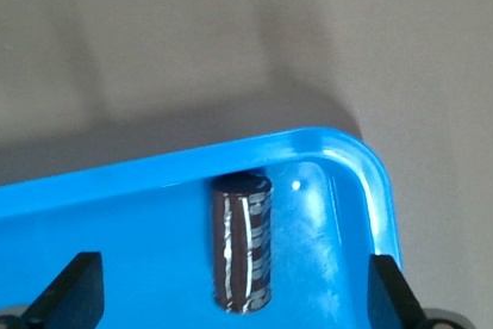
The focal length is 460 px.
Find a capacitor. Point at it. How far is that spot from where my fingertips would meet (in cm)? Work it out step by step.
Where the fingertips would meet: pixel (235, 279), depth ~ 16.4 cm
Capacitor: pixel (241, 247), depth ~ 21.0 cm
Forward = object depth - fingertip depth = 21.0 - 16.4 = 4.6 cm
Right of the fingertips ~ 0.0 cm
Down from the fingertips ~ 0.2 cm
Total distance = sqrt(forward**2 + right**2 + down**2) = sqrt(4.6**2 + 0.0**2 + 0.2**2) = 4.6 cm
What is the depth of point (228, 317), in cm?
24.9
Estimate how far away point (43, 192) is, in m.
0.197
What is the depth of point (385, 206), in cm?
20.5
